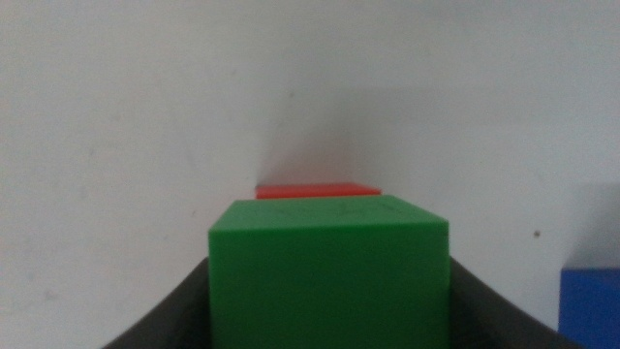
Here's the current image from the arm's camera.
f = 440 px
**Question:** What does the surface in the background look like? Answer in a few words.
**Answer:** A plain, pale whitish-grey surface

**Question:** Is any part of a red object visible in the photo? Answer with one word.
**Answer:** Yes

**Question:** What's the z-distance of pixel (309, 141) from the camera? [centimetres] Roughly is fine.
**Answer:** 22 cm

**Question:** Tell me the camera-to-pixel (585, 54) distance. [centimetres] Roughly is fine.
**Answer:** 24 cm

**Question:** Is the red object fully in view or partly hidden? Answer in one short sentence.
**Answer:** The red object is partly hidden behind the green block.

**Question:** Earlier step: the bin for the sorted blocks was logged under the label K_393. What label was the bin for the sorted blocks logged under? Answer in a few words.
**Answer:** K_393

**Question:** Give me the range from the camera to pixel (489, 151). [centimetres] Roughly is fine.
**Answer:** 23 cm

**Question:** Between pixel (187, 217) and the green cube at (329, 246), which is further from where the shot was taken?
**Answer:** Pixel (187, 217)

